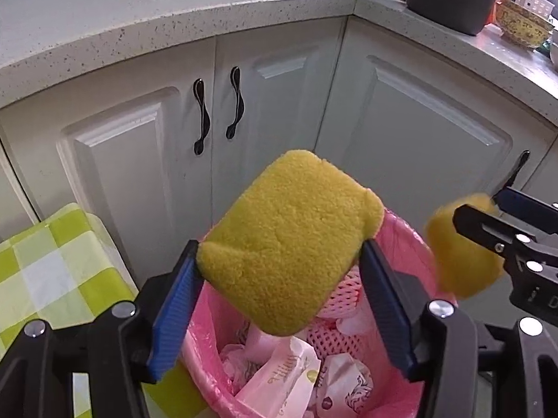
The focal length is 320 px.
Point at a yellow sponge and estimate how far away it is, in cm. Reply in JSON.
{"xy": [294, 232], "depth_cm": 11.6}
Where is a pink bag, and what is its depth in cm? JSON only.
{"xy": [201, 348], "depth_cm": 20.0}
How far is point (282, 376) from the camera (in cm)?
23.6
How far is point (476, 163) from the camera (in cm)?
51.2
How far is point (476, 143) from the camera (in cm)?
50.0
